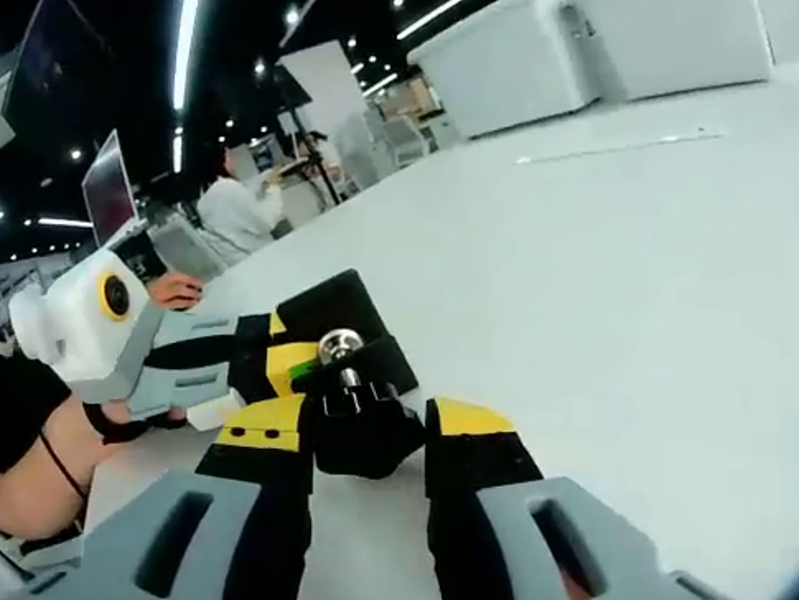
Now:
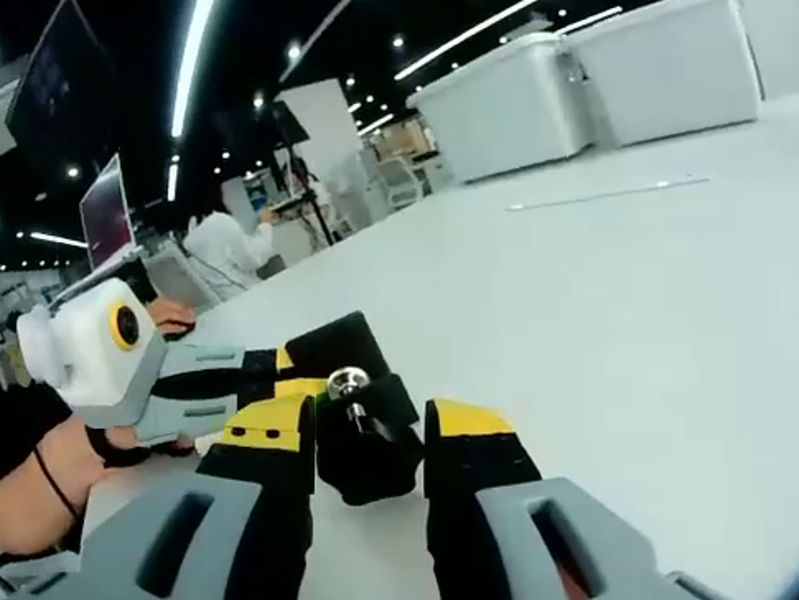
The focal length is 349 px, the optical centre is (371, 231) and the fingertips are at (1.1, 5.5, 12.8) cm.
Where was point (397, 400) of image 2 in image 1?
[393, 364]
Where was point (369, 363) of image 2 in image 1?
[363, 323]
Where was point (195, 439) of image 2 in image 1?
[187, 409]
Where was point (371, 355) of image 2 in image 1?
[365, 314]
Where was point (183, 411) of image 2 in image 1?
[174, 381]
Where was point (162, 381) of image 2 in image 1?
[155, 352]
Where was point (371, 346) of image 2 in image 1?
[365, 305]
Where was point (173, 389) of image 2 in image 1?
[167, 360]
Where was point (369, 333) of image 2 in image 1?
[364, 291]
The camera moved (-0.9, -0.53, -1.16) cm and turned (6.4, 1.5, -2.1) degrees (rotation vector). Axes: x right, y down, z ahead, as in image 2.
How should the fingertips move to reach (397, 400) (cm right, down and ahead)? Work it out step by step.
Same point in image 1: (393, 364)
Lens distortion: too large to triangulate
Estimated depth ≈ 13.8 cm
Right of the camera ≈ 1.1 cm
Down from the camera ≈ 7.3 cm
Offset = (right, down, depth) - fingertips = (1.1, 7.3, 13.8) - (1.1, 5.5, 12.8) = (0.0, 1.8, 1.0) cm
Would closing now pinch that exact spot? maybe
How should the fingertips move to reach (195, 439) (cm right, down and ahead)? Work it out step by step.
Same point in image 1: (187, 409)
Lens distortion: significant, but it mostly cancels in the depth
Corrected for the turn = (187, 409) rotated by (-6.4, -1.5, 2.1) degrees = (155, 457)
Disparity in x = 155 - 195 = -40 px
Pixels from centre = 155 - 371 = -216 px
Depth = (focal length × move right - pixels from centre × move ahead) / disparity = (349 × (-0.9) - (-216) × (-1.16)) / (-40) = (-314.1 - 250.56) / (-40) = -564.66 / (-40) = 14.1 cm
Right of the camera ≈ -9.2 cm
Down from the camera ≈ 10.8 cm
Offset = (right, down, depth) - fingertips = (-9.2, 10.8, 14.1) - (1.1, 5.5, 12.8) = (-10.3, 5.3, 1.3) cm
Would closing now pinch that exact spot? no
